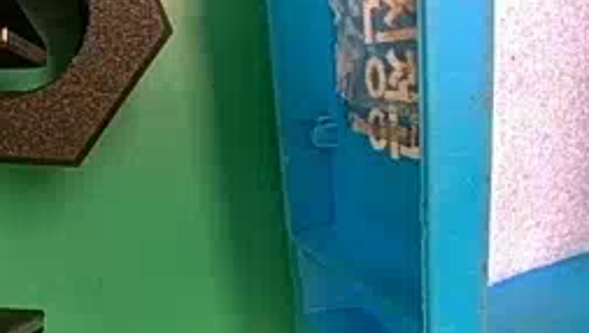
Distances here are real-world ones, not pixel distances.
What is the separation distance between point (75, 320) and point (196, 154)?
0.084 m

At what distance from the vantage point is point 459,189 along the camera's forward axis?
13.3cm

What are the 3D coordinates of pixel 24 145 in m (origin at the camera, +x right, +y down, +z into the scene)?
(-0.073, -0.006, 0.132)

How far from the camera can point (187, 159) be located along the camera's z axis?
8.15 inches

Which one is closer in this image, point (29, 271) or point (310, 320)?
point (29, 271)

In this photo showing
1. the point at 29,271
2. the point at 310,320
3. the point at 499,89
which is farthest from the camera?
the point at 499,89

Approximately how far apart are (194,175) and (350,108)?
0.229 feet

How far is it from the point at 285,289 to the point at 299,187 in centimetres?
5.4

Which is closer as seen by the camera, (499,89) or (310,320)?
(310,320)

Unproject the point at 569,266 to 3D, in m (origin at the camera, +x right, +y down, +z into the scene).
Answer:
(0.156, 0.057, 0.293)

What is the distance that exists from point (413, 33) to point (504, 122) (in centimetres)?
13.2

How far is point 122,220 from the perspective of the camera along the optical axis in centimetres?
20.0

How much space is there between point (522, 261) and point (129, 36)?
0.805ft

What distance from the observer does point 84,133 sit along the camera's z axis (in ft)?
0.447

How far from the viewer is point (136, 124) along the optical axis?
0.196 meters

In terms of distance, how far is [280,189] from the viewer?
0.744ft

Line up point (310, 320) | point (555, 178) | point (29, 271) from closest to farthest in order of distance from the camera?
point (29, 271), point (310, 320), point (555, 178)

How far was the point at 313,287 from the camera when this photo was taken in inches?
8.56

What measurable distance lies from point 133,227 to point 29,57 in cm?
8.6

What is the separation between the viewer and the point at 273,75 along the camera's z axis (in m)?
0.204

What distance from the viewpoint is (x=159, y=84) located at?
0.647 feet

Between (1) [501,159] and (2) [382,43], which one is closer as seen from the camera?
(2) [382,43]

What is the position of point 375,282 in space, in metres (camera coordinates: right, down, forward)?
(0.028, 0.041, 0.178)
